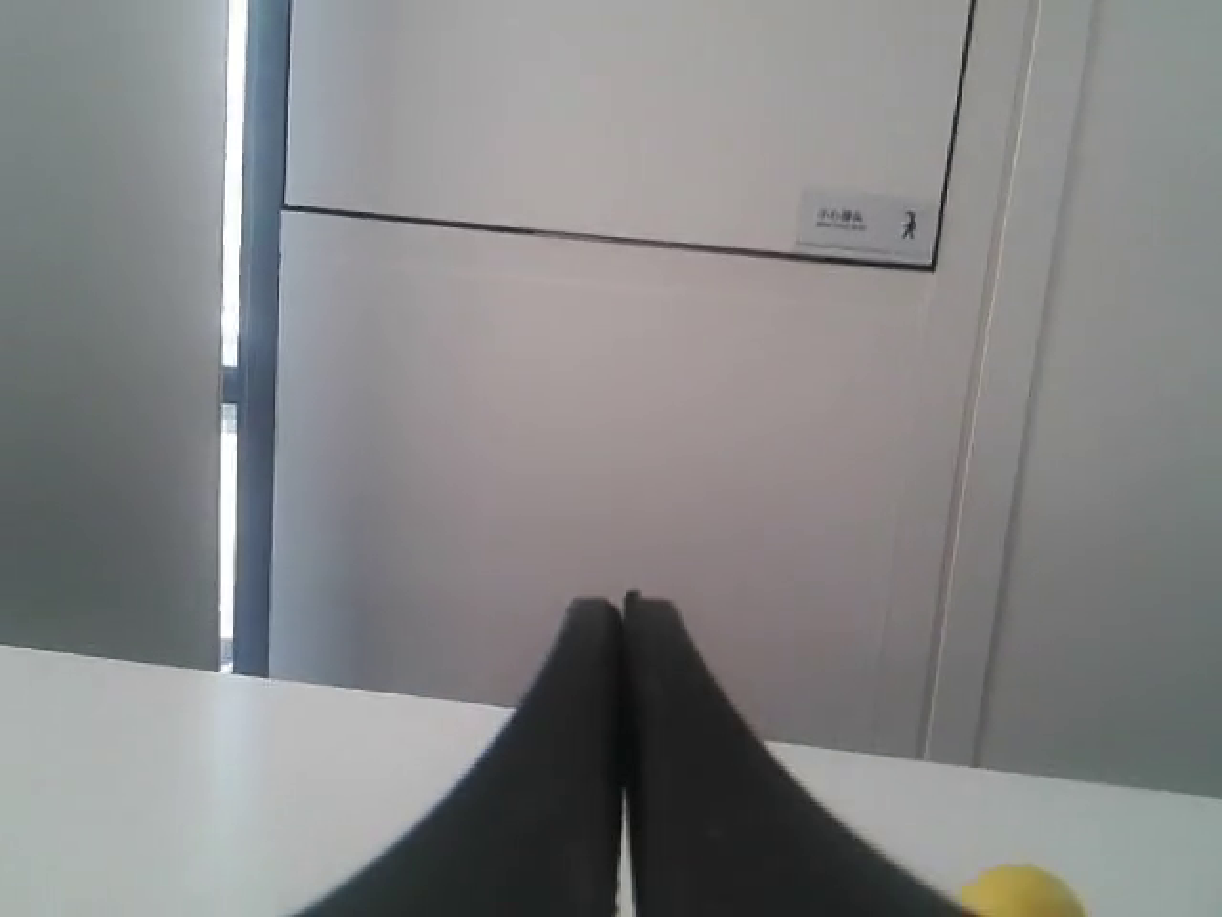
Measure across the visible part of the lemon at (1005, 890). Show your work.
Actual span ~ 5.6 cm
Edges: (963, 890), (1072, 890)
Span in the image = 1072 - 963 = 109 px
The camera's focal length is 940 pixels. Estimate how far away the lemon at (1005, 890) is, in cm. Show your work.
Depth = focal length * actual span / span in the image = 940 * 5.6 / 109 = 48.3 cm
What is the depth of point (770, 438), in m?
0.968
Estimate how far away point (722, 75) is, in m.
0.914
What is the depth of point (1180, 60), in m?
0.872
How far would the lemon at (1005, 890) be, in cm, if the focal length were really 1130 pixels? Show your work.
Depth = focal length * actual span / span in the image = 1130 * 5.6 / 109 = 58.1 cm
